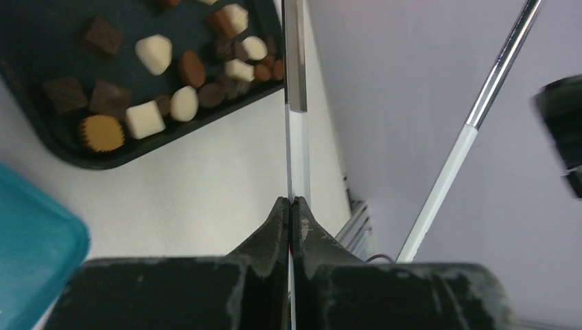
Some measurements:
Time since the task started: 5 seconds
> From this vantage point, how far off is the chocolate seen at (152,53)? Use a full sentence.
Measured from the camera, the chocolate seen at (152,53) is 10.7in away.
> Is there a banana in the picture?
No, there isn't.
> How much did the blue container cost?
Can't tell from the photo.
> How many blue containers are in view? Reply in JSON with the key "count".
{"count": 1}
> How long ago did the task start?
5 seconds
